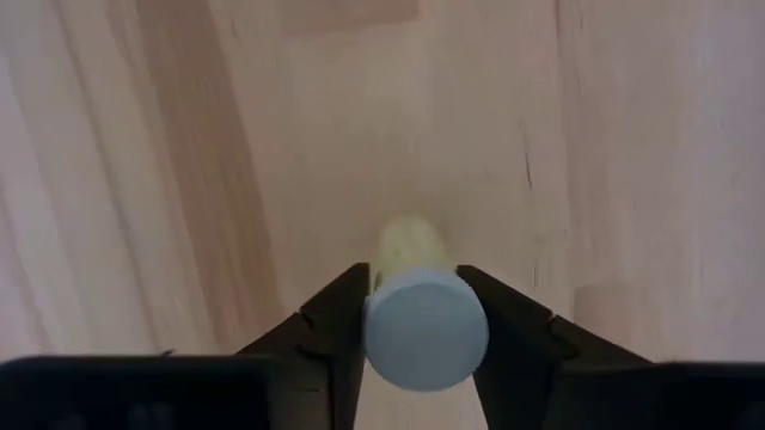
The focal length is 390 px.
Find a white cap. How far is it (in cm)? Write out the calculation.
Position in the image: (426, 326)
Opposite edges: (365, 329), (488, 329)
Size in the image = 488 - 365 = 123 px
True size ≈ 2.5 cm
Distance from the camera = focal length * true size / size in the image = 390 * 2.5 / 123 = 7.9 cm
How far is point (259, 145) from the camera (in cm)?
13.0
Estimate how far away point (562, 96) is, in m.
0.132
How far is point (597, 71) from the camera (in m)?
0.131
